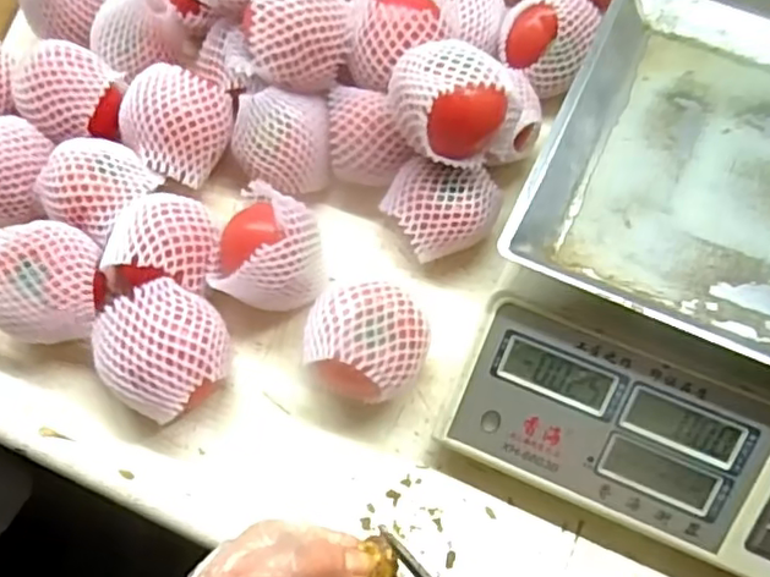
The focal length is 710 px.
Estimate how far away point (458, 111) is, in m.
0.464
